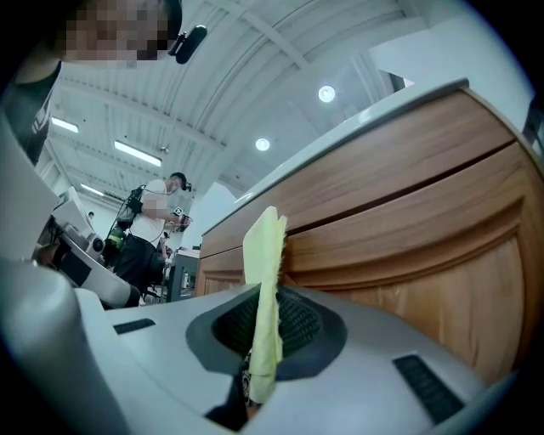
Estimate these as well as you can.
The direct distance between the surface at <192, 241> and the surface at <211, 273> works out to 324 cm.
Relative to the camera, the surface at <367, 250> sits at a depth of 7 cm.
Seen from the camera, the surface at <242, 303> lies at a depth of 8 cm.
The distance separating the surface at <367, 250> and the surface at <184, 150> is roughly 321 cm.
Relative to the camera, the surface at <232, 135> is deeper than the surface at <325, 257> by 192 cm.
